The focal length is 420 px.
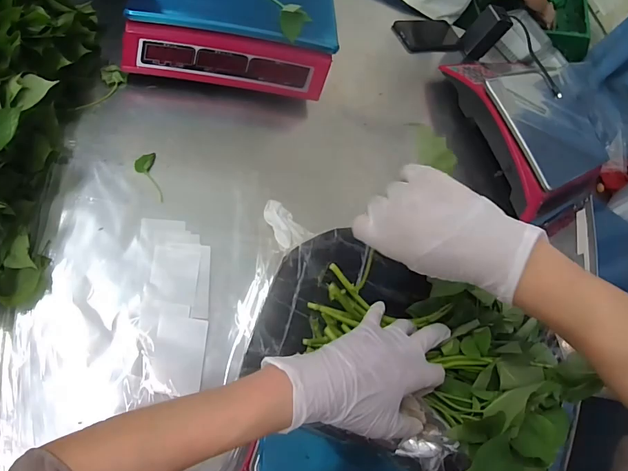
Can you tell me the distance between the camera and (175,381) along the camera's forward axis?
16.20 inches

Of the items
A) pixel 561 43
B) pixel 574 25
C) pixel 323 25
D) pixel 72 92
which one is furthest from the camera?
pixel 574 25

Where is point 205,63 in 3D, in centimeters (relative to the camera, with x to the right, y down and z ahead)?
(-14.5, -23.1, 52.4)

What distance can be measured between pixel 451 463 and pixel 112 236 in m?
0.430

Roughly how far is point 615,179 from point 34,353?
1109 mm

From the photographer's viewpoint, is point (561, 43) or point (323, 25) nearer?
point (323, 25)

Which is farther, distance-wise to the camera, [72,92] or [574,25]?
[574,25]

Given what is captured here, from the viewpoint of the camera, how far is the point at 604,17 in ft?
3.077

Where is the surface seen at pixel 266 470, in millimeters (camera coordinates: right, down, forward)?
(-40, 208, 330)

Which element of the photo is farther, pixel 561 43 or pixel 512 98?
pixel 561 43

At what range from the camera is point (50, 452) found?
0.701 feet

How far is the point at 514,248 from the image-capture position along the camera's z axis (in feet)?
0.826

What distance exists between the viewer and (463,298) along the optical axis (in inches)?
15.55

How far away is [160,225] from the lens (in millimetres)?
481

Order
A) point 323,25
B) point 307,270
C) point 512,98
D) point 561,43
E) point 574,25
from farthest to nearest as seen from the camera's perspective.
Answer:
point 574,25, point 561,43, point 512,98, point 323,25, point 307,270

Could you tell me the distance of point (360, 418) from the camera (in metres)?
0.287

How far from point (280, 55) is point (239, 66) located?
0.058m

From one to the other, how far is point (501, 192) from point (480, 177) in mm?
51

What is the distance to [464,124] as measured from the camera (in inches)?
28.16

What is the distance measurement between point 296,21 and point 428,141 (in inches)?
11.58

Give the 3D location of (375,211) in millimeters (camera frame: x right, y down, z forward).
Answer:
(47, -18, 323)

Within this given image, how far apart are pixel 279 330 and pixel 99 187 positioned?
28.8 cm

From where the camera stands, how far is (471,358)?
1.175 feet
